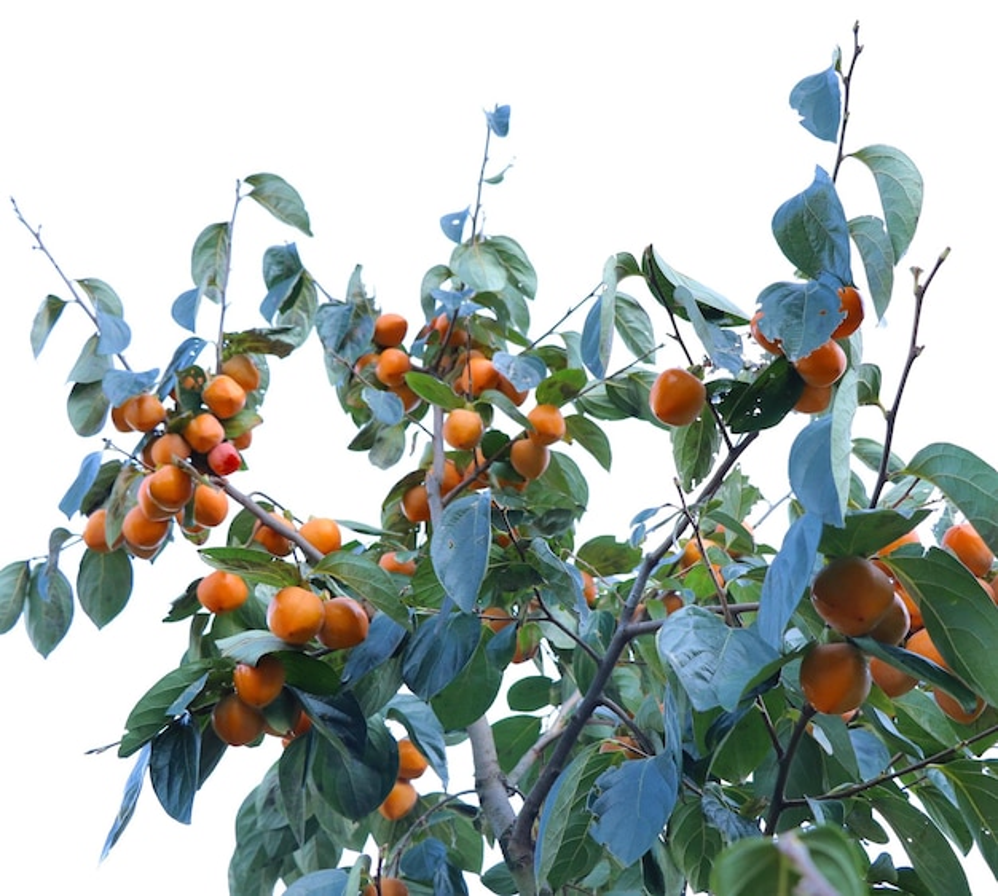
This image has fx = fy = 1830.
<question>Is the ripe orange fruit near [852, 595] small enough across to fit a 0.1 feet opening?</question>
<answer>no</answer>
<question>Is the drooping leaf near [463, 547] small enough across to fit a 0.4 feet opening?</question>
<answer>yes</answer>
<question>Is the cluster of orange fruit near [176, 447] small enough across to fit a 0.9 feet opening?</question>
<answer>yes</answer>
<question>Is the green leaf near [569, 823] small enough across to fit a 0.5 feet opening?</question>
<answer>yes</answer>
